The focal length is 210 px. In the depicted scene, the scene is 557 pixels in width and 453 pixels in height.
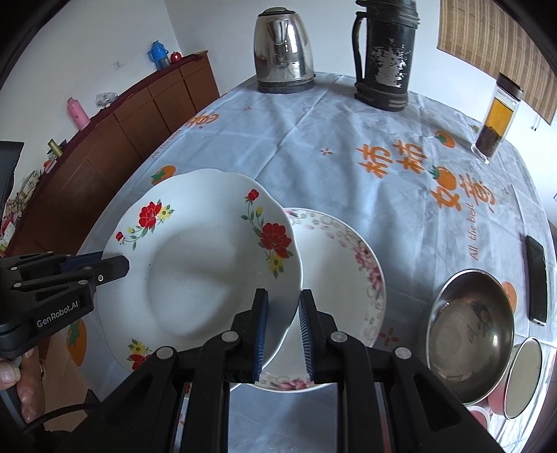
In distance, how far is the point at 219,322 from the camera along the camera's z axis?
143mm

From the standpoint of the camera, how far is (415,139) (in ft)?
1.060

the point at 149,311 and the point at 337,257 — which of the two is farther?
the point at 337,257

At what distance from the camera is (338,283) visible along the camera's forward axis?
193 mm

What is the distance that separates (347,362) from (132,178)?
485mm

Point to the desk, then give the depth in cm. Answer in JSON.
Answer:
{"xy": [331, 139], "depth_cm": 33.4}

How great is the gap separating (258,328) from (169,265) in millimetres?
119

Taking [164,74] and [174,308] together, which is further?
[164,74]

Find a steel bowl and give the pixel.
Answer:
[470,328]

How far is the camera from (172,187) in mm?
170

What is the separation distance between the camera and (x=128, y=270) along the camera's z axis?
157mm

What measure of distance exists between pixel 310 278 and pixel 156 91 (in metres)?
2.136

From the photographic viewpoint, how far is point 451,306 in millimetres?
150

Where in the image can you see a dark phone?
(536, 279)

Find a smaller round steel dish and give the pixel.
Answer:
[524,376]

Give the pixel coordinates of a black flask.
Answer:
(386, 52)

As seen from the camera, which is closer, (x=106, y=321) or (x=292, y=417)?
(x=106, y=321)

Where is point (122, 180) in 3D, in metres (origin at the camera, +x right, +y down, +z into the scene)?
(-1.417, -0.533, 1.478)

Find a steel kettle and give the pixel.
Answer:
(282, 52)

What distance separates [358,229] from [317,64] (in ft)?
5.839

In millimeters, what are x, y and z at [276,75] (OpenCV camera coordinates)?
(-11, -417, 426)

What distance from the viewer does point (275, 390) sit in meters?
0.135

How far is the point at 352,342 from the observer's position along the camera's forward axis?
2.83 inches
